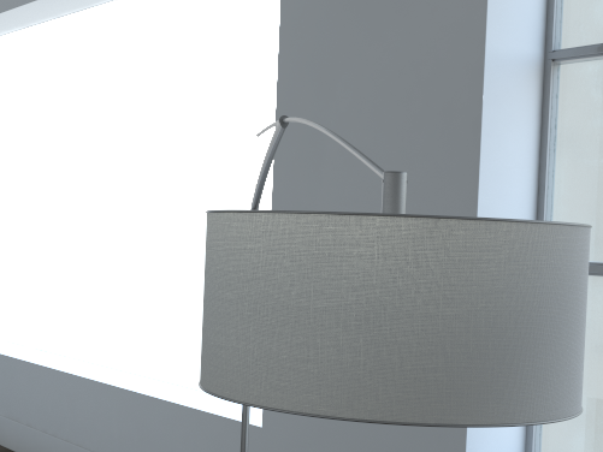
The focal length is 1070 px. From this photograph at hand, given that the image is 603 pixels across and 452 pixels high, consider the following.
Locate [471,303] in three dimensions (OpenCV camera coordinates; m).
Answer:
(0.16, 0.07, 1.04)

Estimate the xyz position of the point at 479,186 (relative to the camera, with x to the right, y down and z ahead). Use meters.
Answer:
(0.62, -0.14, 3.85)

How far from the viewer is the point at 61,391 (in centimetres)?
620

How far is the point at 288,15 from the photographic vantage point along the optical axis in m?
4.70

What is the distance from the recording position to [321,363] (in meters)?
1.05

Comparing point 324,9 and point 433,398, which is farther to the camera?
point 324,9

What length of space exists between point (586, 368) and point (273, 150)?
42.2 ft

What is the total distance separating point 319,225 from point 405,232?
0.08 meters

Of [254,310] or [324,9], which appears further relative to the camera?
[324,9]

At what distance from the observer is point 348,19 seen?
441cm

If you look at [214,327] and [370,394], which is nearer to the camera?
[370,394]

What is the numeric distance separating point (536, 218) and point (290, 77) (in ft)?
4.14

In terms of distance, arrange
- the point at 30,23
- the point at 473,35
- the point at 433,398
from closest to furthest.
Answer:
the point at 433,398 → the point at 473,35 → the point at 30,23

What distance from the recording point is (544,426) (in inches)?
562

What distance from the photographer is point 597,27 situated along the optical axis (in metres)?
15.5

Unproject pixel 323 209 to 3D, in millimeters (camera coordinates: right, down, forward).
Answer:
(87, -67, 4476)

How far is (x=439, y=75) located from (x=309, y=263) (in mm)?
3054

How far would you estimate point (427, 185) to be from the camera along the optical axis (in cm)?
403

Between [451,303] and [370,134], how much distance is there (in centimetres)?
327

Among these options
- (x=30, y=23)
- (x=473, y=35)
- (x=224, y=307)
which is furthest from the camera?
(x=30, y=23)

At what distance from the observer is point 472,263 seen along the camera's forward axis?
1.04 metres

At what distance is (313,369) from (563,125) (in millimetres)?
14634

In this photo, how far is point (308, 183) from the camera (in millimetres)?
4551
